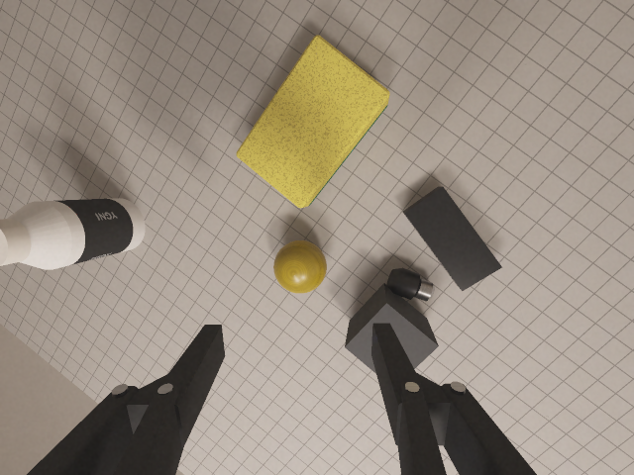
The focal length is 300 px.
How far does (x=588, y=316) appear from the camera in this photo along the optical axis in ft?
0.756

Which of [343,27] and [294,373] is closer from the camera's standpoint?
[343,27]

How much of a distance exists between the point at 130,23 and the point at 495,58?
0.973ft

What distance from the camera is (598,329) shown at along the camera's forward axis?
0.757 ft

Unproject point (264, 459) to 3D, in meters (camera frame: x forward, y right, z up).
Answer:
(0.306, -0.054, -0.226)

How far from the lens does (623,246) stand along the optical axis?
0.219m

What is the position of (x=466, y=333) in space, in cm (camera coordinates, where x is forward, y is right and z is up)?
(24.9, 12.4, -8.0)

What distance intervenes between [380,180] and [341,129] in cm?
5.4

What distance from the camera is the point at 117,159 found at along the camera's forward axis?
0.281 m

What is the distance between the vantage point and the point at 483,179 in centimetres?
22.8

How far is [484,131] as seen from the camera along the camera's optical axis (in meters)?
0.223

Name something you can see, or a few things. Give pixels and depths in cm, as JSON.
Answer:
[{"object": "bottle", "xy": [69, 232], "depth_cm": 21.6}, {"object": "cube", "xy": [401, 322], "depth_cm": 21.0}, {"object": "plug", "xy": [410, 285], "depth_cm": 22.9}, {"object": "block", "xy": [452, 238], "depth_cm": 22.3}, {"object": "ball", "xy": [300, 266], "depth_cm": 22.2}, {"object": "sponge", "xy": [313, 123], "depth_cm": 21.6}]

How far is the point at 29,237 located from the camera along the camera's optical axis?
0.655ft

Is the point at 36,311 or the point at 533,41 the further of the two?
the point at 36,311

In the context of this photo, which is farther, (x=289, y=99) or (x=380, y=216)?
(x=380, y=216)

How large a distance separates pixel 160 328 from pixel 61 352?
132 millimetres

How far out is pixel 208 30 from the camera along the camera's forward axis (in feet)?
0.811

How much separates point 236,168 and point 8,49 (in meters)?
0.250
